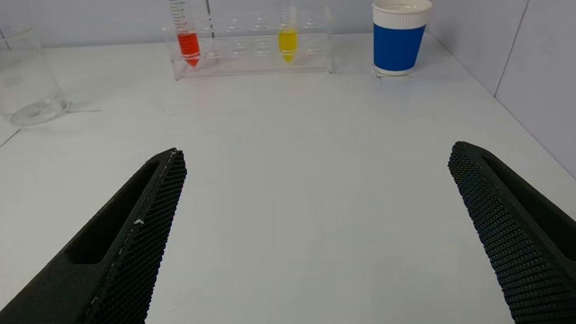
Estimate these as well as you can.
which one closer to camera, the point at column 524, row 319 or the point at column 278, row 145? Answer: the point at column 524, row 319
Is it the point at column 231, row 251 or the point at column 565, row 313 that's farther from the camera? Answer: the point at column 231, row 251
The point at column 510, row 10 vs the point at column 572, row 196: is the first one farther from the camera? Answer yes or no. Answer: yes
What's the depth to the point at column 213, row 254? (in metres) Answer: 0.268 meters
What's the 3D distance the point at column 572, row 196 to the point at column 524, row 319? (in metres) Answer: 0.288 meters
